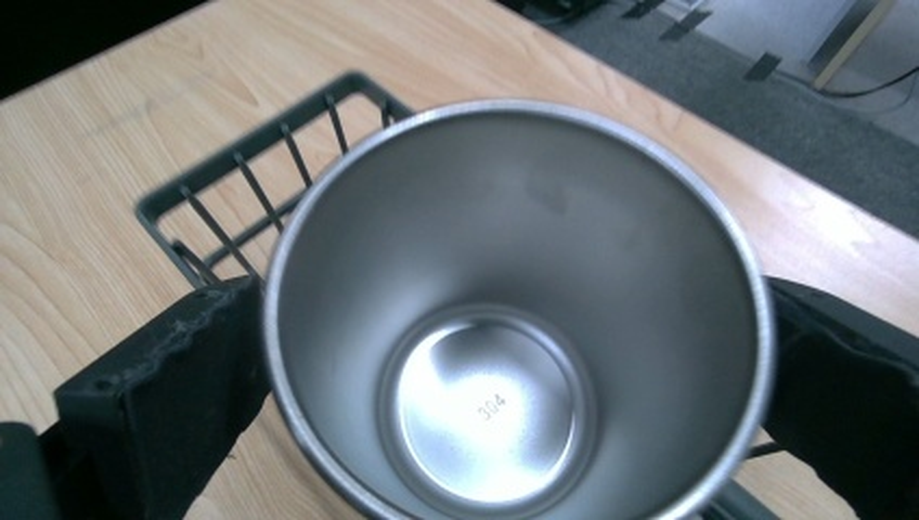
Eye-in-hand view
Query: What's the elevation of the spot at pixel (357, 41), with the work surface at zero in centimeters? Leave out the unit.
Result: 0.0
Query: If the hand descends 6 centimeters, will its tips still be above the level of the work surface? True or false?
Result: true
